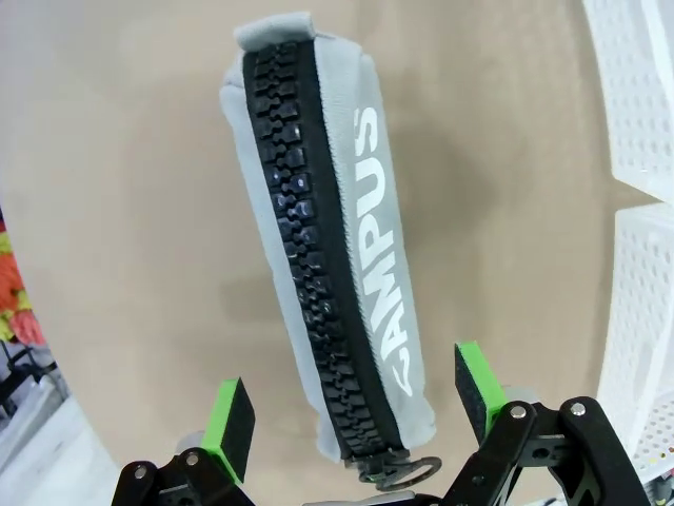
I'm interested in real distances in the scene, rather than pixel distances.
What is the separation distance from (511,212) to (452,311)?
0.230 feet

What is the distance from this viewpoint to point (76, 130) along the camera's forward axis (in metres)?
0.198

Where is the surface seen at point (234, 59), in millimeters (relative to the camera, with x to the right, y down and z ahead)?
(-57, -109, 185)

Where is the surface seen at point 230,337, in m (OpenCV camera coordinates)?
(-0.070, 0.051, 0.238)

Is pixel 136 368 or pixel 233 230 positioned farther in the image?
pixel 136 368

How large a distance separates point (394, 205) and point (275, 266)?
0.086 m

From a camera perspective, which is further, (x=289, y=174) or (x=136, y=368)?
(x=136, y=368)

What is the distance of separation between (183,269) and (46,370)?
1.568 meters

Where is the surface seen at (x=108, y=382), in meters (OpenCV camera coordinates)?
(-0.185, 0.099, 0.258)

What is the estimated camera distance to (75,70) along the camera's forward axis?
18.5 cm

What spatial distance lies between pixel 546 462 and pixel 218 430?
0.337 ft

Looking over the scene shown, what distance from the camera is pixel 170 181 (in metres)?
0.207

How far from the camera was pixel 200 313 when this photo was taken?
0.766 feet

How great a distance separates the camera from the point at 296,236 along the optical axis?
118 millimetres

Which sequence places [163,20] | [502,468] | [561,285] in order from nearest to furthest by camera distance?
1. [502,468]
2. [163,20]
3. [561,285]

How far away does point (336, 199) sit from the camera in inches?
4.51

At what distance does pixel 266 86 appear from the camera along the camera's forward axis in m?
0.115

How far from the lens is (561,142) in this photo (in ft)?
0.631

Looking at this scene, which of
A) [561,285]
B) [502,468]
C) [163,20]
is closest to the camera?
[502,468]

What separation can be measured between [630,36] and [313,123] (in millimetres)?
173

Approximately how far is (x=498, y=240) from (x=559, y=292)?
0.061 m

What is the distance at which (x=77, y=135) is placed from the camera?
199mm
